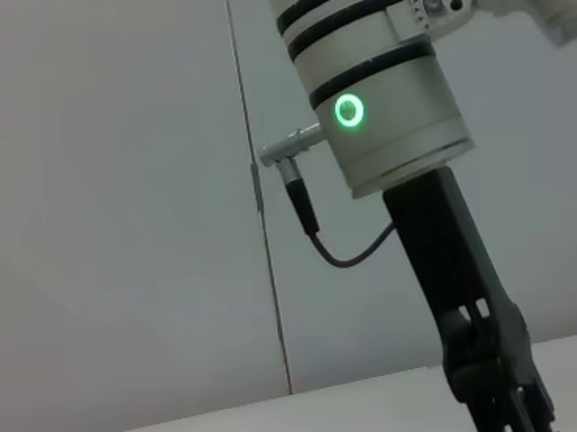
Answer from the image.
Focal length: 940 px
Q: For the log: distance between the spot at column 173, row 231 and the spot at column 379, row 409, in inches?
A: Looks like 9.0 in.
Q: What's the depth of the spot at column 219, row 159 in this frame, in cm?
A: The depth is 81.0 cm.
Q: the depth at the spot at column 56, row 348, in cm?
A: Close to 80.4 cm.
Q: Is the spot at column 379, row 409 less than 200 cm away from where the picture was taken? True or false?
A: true
